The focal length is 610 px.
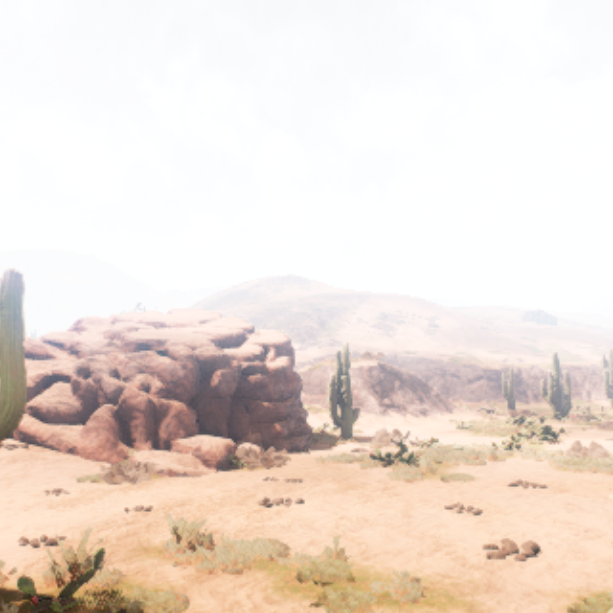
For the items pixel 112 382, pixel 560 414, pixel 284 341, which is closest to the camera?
pixel 112 382

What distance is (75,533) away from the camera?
8238mm

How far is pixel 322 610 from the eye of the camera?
555cm

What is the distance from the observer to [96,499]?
10.7m

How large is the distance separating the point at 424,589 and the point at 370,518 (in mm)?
3044

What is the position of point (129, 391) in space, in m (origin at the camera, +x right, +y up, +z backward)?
(-4.93, -2.43, -16.69)

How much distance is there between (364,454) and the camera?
16.4 metres

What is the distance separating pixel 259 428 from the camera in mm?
17909

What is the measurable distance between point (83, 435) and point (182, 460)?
343cm

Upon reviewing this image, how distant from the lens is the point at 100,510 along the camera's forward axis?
953cm

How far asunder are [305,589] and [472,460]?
1001cm

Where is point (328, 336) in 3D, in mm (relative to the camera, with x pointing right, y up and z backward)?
(2344, -3726, -70255)

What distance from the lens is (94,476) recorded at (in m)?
12.7

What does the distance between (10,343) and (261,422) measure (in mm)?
13312

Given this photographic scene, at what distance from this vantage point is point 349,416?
22.1 metres

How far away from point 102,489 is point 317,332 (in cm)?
5971

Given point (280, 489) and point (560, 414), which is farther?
point (560, 414)

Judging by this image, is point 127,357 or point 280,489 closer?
point 280,489

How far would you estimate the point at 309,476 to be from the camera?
13.4 metres

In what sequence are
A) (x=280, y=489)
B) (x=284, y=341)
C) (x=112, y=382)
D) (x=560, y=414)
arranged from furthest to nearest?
1. (x=560, y=414)
2. (x=284, y=341)
3. (x=112, y=382)
4. (x=280, y=489)

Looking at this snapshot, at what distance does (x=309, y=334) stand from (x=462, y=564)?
2513 inches

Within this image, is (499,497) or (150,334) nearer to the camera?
(499,497)

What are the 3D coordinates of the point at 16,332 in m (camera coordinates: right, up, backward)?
(-2.63, -0.26, -5.40)
